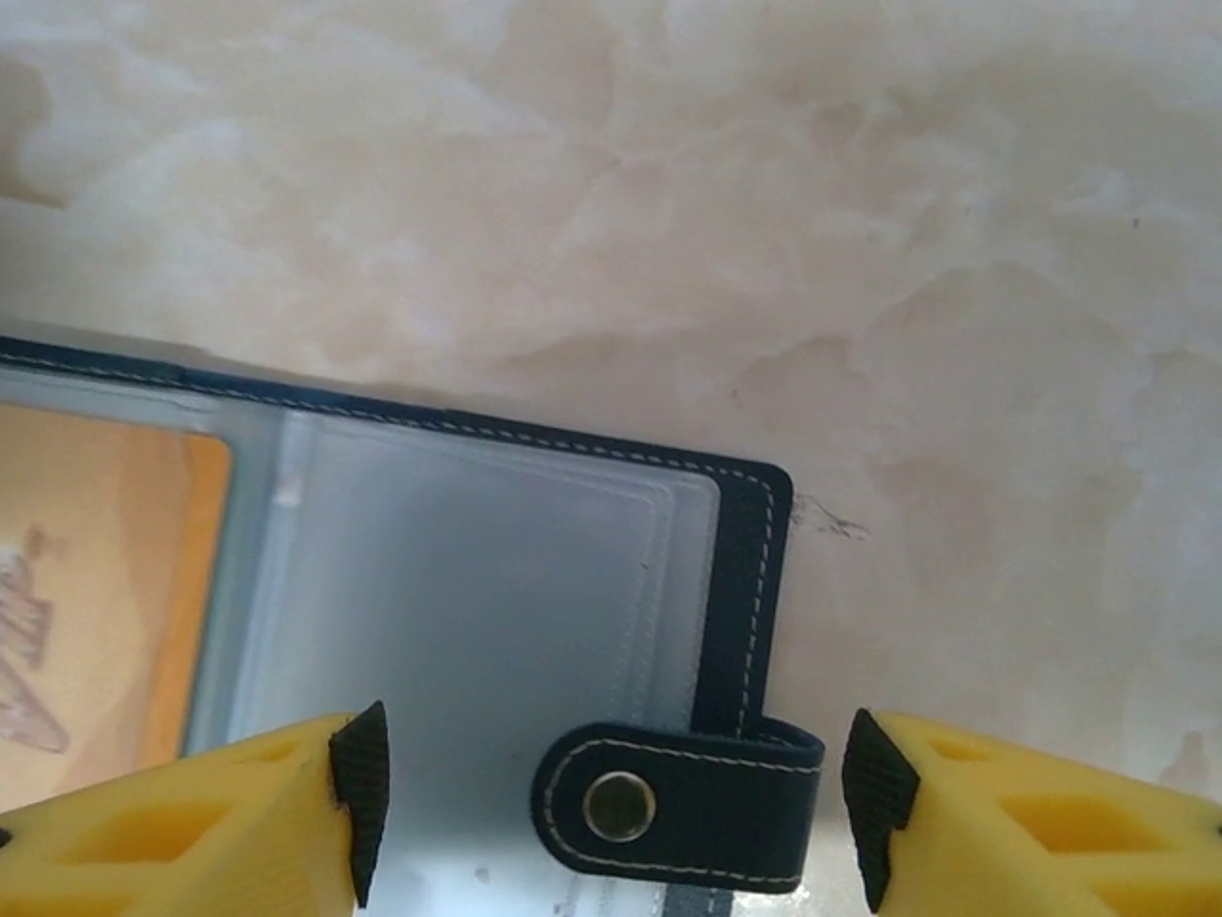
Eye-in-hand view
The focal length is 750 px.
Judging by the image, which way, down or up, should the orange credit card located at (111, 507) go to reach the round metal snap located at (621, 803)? down
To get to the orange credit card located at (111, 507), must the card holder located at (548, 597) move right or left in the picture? left
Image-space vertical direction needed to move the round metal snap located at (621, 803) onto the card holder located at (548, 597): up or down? up
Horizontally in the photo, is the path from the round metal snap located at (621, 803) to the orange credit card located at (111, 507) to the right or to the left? left
